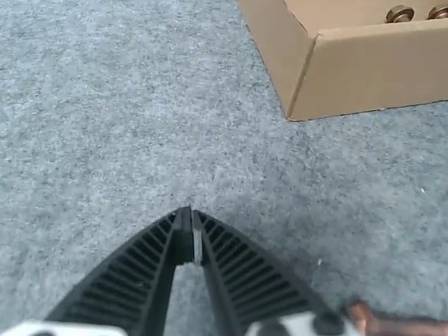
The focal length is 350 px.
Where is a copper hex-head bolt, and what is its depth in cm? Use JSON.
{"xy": [401, 14], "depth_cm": 27.8}
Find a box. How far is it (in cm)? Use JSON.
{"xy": [336, 61], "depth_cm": 19.3}
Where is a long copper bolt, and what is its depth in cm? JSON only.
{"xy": [406, 330], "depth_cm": 15.9}
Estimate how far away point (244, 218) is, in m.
0.194
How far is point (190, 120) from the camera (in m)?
0.229
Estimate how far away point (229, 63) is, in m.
0.259
